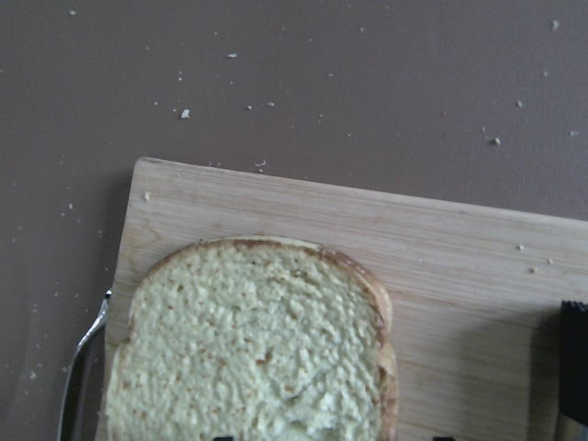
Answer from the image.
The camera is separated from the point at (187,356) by 6.5 in.
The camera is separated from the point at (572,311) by 5.5 in.
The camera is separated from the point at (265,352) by 6.2 in.
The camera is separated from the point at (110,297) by 7.7 in.
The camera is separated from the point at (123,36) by 8.8 in.
